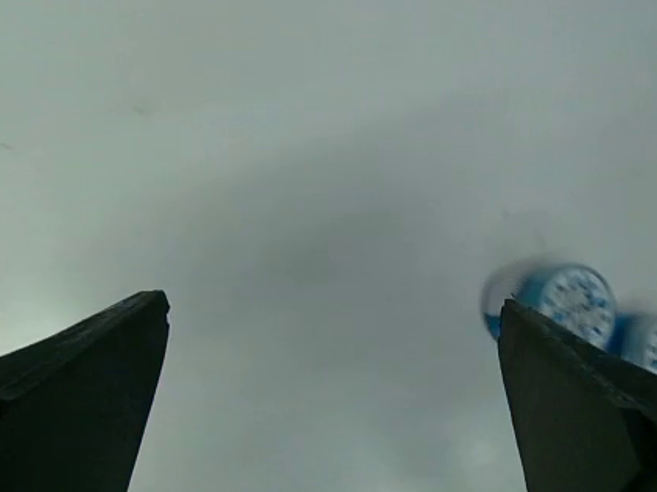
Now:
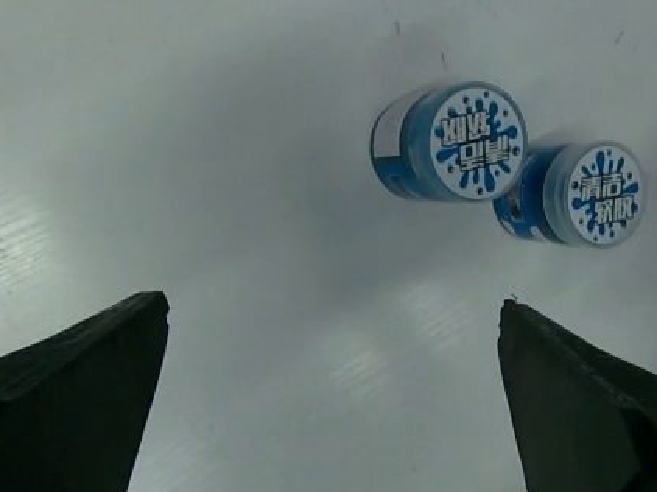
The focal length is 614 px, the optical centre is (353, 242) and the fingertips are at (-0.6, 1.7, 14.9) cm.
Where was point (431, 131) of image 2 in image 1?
[541, 299]
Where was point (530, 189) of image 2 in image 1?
[613, 348]
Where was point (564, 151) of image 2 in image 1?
[638, 319]
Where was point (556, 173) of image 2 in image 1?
[633, 337]
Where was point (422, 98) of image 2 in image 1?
[533, 274]
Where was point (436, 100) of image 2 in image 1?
[545, 276]
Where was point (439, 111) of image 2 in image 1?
[547, 284]
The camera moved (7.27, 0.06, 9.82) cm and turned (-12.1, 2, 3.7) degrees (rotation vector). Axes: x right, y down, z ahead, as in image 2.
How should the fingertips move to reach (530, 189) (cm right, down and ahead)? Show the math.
In image 1: (613, 348)
Lens distortion: small
With the camera's turn undone = (613, 348) rotated by (12.1, -2, -3.7) degrees = (587, 201)
Shift in x = 587 - 530 = 57 px
Pixels from centre = 587 - 353 = 234 px
Depth = (focal length × move right - pixels from centre × move ahead) / shift = (614 × 7.27 - 234 × 9.82) / 57 = (4463.78 - 2297.88) / 57 = 2165.9 / 57 = 38.0 cm
Right of the camera = (x - centre x) × depth / focal length = (530 - 353) × 38.0 / 614 = 11.0 cm
Down from the camera = (y - centre y) × depth / focal length = (189 - 242) × 38.0 / 614 = -3.3 cm
Offset = (right, down, depth) - fingertips = (11.0, -3.3, 38.0) - (-0.6, 1.7, 14.9) = (11.6, -5.0, 23.1) cm
Between the fingers? no
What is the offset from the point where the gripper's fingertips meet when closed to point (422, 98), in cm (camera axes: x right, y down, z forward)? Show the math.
In image 1: (533, 274)
Lens distortion: small
With the camera's turn undone = (533, 274) rotated by (12.1, -2, -3.7) degrees = (510, 133)
Shift in x = 510 - 422 = 88 px
Pixels from centre = 510 - 353 = 157 px
Depth = (focal length × move right - pixels from centre × move ahead) / shift = (614 × 7.27 - 157 × 9.82) / 88 = (4463.78 - 1541.74) / 88 = 2922.04 / 88 = 33.2 cm
Right of the camera = (x - centre x) × depth / focal length = (422 - 353) × 33.2 / 614 = 3.7 cm
Down from the camera = (y - centre y) × depth / focal length = (98 - 242) × 33.2 / 614 = -7.8 cm
Offset = (right, down, depth) - fingertips = (3.7, -7.8, 33.2) - (-0.6, 1.7, 14.9) = (4.3, -9.5, 18.3) cm
Between the fingers? no
